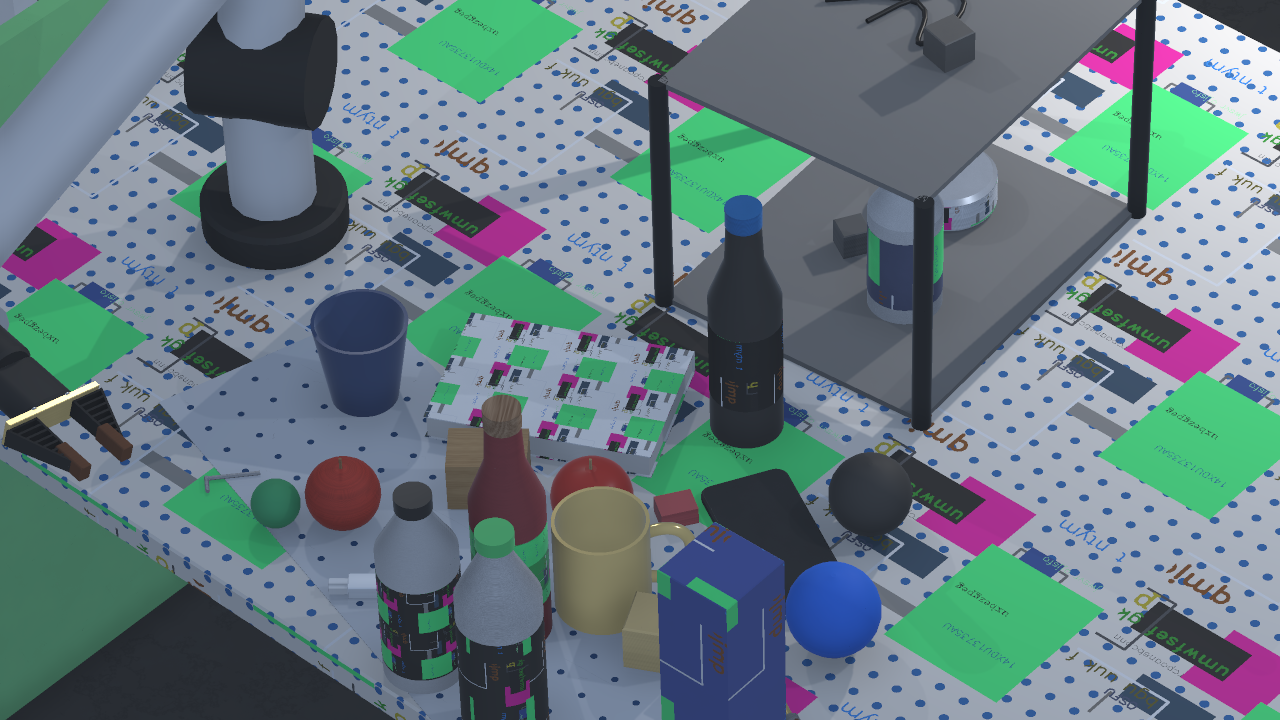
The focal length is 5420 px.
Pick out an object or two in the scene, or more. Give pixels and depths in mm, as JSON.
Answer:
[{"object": "cube", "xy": [850, 235], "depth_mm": 4517}]

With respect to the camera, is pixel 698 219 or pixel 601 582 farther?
pixel 698 219

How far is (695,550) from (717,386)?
37.0 cm

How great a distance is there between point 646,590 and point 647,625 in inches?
2.24

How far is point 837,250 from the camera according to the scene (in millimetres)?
4541

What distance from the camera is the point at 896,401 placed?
4403 millimetres

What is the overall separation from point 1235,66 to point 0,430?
112.5 centimetres

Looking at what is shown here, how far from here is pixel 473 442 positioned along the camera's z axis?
4318mm

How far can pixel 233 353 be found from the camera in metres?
4.474

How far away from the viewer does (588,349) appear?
4431 millimetres

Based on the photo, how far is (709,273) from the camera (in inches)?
178.11

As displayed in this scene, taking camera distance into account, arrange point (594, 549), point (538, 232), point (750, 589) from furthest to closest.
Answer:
point (538, 232)
point (594, 549)
point (750, 589)

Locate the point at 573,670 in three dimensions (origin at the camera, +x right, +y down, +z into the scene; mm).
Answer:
(-51, 240, 4193)

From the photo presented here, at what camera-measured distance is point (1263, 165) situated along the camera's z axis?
4616 mm

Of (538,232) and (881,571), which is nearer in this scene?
(881,571)

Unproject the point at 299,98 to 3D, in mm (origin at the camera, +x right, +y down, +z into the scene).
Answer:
(-278, -213, 4427)

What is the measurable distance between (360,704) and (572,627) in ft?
2.758

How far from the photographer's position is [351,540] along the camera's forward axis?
14.128ft
